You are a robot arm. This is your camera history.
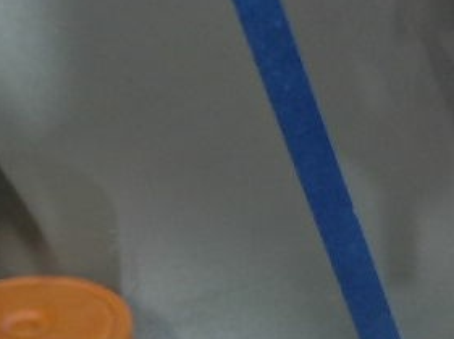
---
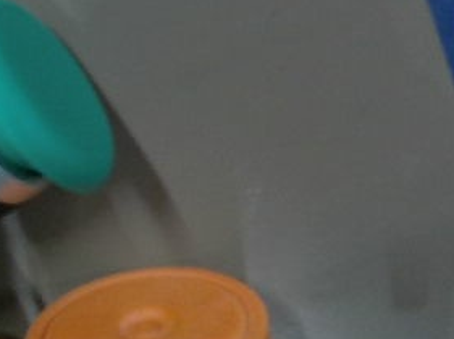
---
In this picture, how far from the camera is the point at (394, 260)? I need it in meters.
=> 0.168
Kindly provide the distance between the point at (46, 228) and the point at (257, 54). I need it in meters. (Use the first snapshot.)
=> 0.065
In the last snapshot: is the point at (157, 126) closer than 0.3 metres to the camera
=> yep
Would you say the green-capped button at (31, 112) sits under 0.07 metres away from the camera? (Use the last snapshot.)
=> nope
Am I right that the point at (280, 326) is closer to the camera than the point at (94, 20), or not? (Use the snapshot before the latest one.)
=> nope
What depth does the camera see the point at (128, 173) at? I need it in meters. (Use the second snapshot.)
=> 0.157
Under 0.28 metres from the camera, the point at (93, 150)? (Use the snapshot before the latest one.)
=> yep
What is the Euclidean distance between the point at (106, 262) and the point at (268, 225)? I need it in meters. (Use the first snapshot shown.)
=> 0.041
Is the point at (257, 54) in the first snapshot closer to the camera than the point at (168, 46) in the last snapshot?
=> nope
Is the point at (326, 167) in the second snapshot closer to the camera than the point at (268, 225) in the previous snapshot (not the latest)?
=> yep
